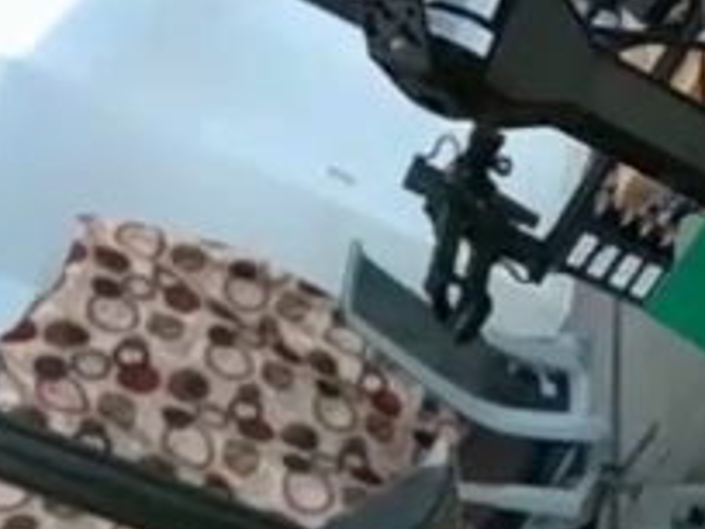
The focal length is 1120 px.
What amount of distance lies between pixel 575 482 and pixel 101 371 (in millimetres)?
1285

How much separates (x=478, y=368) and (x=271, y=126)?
1.546m

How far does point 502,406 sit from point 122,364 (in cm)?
110.9

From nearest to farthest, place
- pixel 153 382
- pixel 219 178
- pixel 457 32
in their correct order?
1. pixel 457 32
2. pixel 153 382
3. pixel 219 178

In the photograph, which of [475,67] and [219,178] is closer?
[475,67]

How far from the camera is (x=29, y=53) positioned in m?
3.959

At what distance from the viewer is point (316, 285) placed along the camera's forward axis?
3.508 meters

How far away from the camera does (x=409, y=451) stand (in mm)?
3144

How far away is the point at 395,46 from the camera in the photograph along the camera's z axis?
0.527m

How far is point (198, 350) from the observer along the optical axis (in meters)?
3.259

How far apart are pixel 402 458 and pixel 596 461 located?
2.055 feet

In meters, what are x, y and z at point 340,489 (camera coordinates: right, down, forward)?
(-0.025, 0.596, 3.052)

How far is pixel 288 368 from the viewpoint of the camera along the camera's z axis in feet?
10.741

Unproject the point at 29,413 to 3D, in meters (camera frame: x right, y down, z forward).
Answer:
(-0.769, 0.373, 3.027)

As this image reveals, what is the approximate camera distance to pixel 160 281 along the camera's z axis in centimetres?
340.5

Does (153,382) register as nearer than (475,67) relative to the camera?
No

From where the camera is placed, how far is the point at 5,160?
397.2 centimetres

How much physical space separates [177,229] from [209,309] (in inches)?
13.03

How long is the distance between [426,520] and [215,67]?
12.770 feet

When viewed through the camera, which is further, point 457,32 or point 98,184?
point 98,184

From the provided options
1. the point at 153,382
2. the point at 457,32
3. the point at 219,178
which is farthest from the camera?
the point at 219,178

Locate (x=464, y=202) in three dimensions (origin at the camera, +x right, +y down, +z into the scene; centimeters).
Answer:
(20.5, -11.2, 205.6)

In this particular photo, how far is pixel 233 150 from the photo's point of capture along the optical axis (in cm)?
389.6
